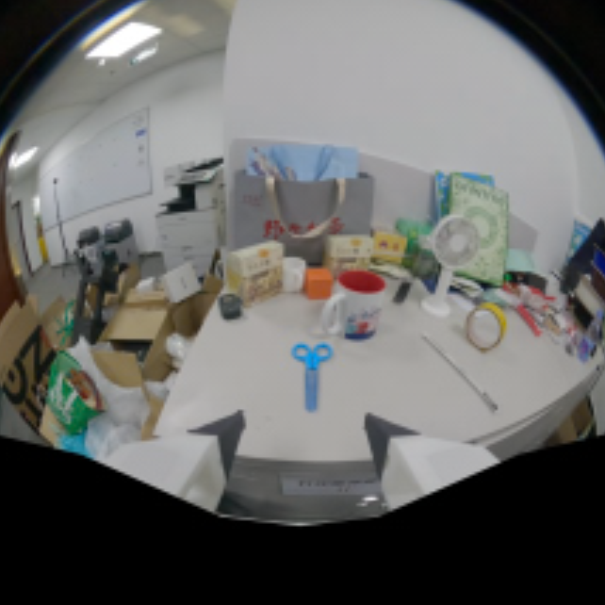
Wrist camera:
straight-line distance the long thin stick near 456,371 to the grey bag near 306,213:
433mm
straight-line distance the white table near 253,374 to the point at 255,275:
200mm
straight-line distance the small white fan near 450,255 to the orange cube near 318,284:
277mm
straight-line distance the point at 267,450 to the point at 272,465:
22mm
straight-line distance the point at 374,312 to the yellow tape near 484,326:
295mm
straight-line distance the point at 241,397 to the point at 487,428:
361mm
